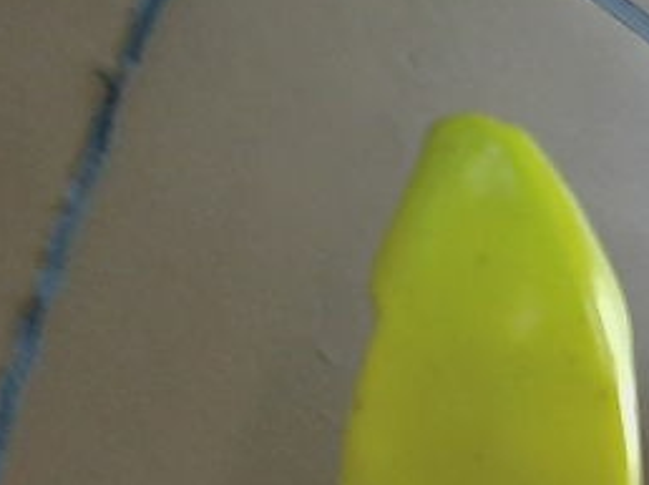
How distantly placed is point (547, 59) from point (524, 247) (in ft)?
0.992

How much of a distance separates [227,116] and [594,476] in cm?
22.8

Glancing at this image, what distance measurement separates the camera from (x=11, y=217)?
312 mm

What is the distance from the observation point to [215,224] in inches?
14.00

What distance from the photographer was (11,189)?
12.22 inches

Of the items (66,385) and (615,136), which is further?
(615,136)

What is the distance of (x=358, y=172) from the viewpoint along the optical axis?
38.8cm

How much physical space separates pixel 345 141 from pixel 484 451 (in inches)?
9.74

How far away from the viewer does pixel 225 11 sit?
1.114 ft

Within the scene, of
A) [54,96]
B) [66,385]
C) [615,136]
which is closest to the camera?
[54,96]

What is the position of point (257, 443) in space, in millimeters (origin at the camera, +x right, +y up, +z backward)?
(-21, -64, -385)

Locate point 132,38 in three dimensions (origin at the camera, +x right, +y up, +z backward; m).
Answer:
(-0.053, 0.056, -0.322)

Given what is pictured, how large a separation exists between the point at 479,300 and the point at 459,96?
27.3 centimetres

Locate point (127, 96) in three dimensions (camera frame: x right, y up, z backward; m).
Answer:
(-0.055, 0.041, -0.326)

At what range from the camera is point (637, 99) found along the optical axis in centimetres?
48.1

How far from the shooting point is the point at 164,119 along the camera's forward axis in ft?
1.099

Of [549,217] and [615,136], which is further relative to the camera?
[615,136]

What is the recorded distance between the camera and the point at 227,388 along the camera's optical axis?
14.67 inches

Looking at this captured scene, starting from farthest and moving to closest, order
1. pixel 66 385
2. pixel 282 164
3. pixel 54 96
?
pixel 282 164 > pixel 66 385 > pixel 54 96

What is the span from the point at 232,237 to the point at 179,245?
19 millimetres

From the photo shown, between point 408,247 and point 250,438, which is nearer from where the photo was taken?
point 408,247

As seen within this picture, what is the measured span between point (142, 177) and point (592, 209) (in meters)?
0.214

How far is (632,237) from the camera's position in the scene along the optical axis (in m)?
0.498
